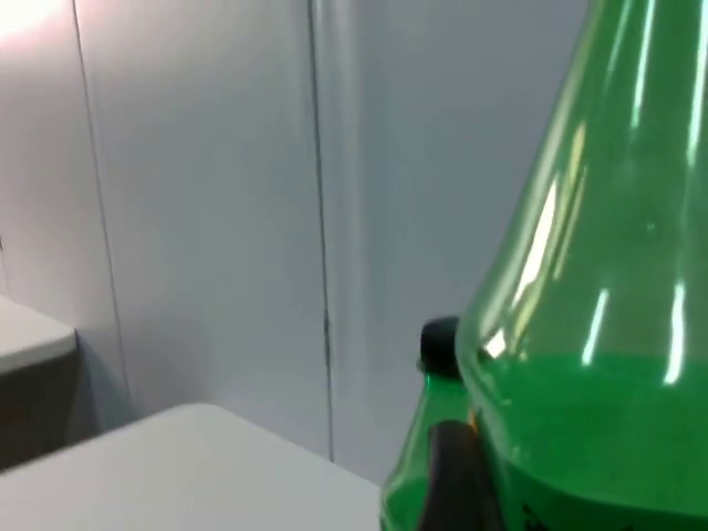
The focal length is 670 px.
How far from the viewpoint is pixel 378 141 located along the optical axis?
49.0 centimetres

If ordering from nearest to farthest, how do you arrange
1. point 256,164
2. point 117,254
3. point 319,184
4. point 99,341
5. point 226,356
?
point 319,184 → point 256,164 → point 226,356 → point 117,254 → point 99,341

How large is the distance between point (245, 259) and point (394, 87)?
9.49 inches

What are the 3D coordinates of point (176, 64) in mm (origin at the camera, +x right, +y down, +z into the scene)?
(-166, -208, 641)

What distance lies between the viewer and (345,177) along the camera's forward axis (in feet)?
1.707

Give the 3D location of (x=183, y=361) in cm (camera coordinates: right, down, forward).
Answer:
(-19.2, 8.6, 76.4)

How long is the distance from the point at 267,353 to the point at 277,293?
67 millimetres

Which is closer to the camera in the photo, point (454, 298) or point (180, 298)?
point (454, 298)

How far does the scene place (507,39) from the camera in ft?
1.326

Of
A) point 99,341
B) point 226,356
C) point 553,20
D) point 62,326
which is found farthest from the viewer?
point 62,326

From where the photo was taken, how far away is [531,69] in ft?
1.302

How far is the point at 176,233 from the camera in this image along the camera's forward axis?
2.339 feet

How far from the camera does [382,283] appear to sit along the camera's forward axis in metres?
0.518

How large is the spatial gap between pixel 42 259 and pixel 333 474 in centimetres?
59.5

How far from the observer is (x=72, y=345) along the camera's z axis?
3.209ft

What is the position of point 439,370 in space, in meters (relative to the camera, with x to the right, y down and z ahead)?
(0.032, 0.031, 0.246)

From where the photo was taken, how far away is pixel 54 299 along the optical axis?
0.983 metres

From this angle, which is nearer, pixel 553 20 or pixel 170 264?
pixel 553 20

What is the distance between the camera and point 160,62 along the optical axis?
0.657 metres

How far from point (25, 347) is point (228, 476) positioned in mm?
466

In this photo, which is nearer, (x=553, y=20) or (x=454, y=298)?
(x=553, y=20)

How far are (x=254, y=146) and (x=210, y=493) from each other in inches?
12.18

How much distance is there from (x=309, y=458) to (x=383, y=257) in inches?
9.65
